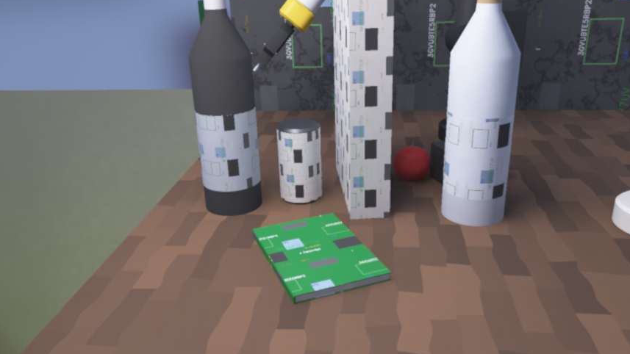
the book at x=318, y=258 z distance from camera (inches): 26.4
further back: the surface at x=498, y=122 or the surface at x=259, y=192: surface at x=259, y=192
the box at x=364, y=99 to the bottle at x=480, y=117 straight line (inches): 6.0
